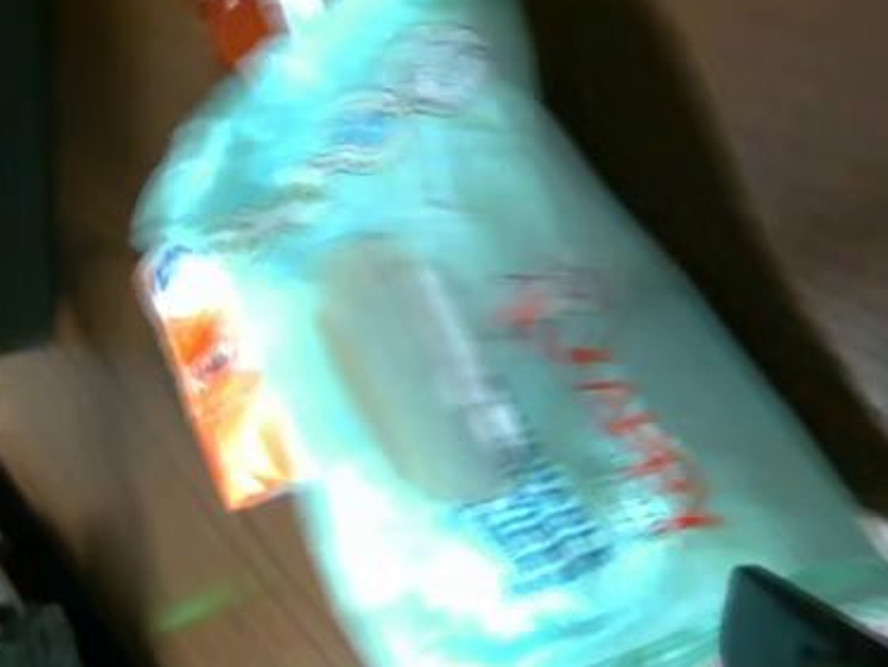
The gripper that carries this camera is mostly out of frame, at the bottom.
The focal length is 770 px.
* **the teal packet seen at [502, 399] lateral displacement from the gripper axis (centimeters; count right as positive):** 1.8
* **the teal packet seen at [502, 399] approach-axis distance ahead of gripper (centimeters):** 2.6
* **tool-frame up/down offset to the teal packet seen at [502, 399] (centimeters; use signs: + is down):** -2.2
